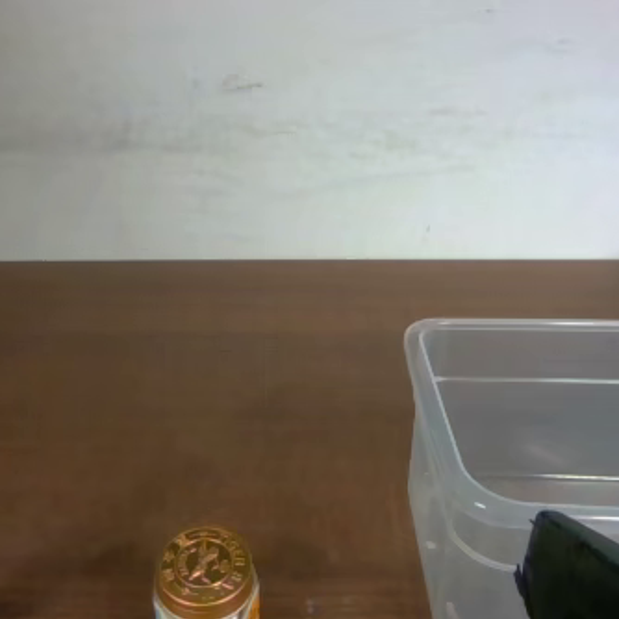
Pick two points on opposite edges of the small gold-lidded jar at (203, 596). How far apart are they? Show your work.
Real size: about 4.2 cm
Edges: (154, 596), (258, 596)
Size in the image = 258 - 154 = 104 px
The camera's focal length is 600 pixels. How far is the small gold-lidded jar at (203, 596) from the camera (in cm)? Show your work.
Depth = focal length * real size / size in the image = 600 * 4.2 / 104 = 24.2 cm
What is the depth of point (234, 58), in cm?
55.3
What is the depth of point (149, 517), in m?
0.33
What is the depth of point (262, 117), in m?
0.58
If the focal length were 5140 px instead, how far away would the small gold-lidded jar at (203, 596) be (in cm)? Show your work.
Depth = focal length * real size / size in the image = 5140 * 4.2 / 104 = 207.6 cm
